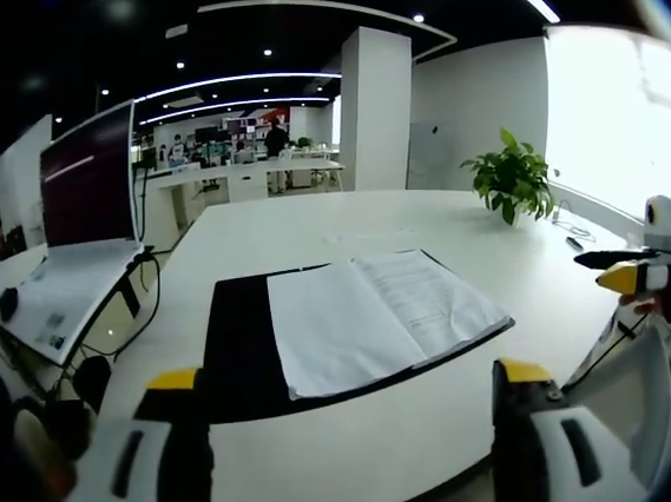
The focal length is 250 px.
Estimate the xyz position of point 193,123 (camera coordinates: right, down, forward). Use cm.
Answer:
(-402.0, -358.4, 547.1)

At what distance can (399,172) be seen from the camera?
311.5 cm

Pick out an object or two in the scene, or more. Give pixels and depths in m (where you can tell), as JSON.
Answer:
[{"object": "laptop", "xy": [83, 216]}, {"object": "plant", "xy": [513, 182], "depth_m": 0.720}, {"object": "table", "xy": [311, 220], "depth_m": 0.826}, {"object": "folder", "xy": [359, 322], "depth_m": 0.366}]

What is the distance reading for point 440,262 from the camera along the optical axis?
1.810 feet

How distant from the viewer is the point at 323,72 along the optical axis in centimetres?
435.7

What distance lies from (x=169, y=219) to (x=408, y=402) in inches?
112.55

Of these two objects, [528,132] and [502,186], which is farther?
[528,132]

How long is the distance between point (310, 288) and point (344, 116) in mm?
3100

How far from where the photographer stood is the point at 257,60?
363.2cm

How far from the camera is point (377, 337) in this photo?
1.090ft

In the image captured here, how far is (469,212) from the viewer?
961mm

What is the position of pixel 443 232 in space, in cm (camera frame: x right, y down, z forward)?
(34.0, -5.9, 72.8)

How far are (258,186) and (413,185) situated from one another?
100.27 inches

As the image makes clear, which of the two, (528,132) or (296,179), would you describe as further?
(296,179)

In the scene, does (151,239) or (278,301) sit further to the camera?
(151,239)

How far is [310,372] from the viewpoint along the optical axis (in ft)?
0.933

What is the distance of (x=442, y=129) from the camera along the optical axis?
2.967 m

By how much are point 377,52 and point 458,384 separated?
3.340 metres
